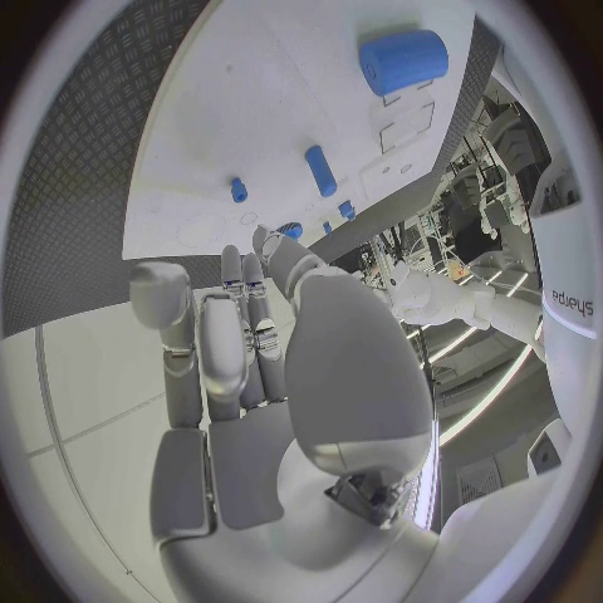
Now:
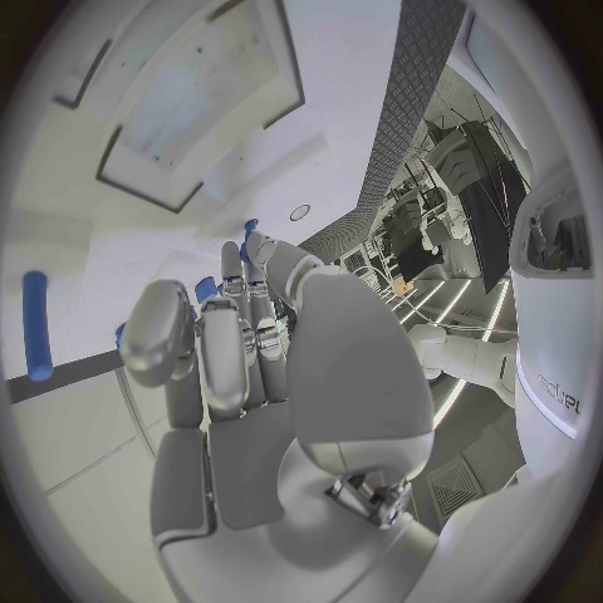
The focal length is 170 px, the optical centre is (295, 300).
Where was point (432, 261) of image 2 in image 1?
[490, 247]
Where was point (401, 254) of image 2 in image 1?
[458, 234]
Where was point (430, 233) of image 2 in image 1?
[489, 214]
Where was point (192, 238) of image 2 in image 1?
[357, 157]
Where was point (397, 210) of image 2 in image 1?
[456, 185]
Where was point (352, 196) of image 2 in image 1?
[431, 157]
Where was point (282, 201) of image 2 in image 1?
[400, 150]
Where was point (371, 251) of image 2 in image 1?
[427, 228]
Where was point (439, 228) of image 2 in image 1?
[498, 210]
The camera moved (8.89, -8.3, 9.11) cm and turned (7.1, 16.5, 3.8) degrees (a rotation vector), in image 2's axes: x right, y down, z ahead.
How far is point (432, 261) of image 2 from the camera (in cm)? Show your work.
Match in image 1: (490, 247)
Lens distortion: too large to triangulate
Depth by eye ≈ 203.3 cm
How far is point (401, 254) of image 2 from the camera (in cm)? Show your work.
Match in image 1: (458, 234)
Lens distortion: too large to triangulate
Depth by eye ≈ 229.0 cm
